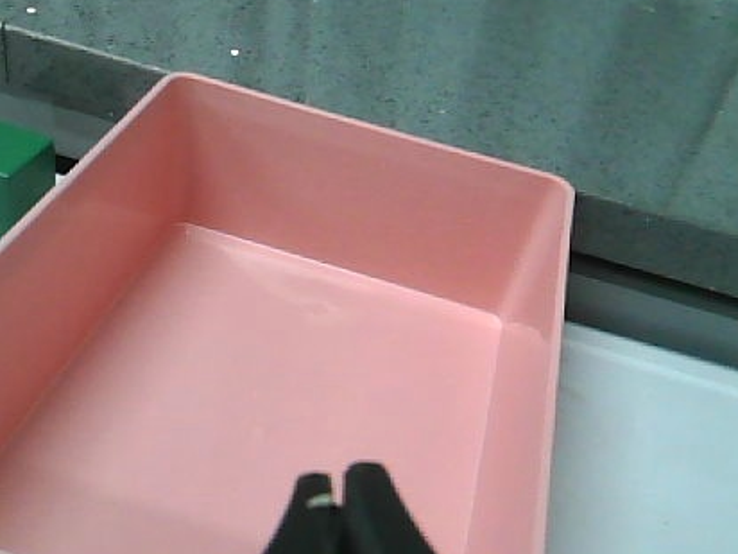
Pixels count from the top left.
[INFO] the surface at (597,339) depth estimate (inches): 22
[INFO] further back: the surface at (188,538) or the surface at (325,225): surface at (325,225)
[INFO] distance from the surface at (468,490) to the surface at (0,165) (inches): 12
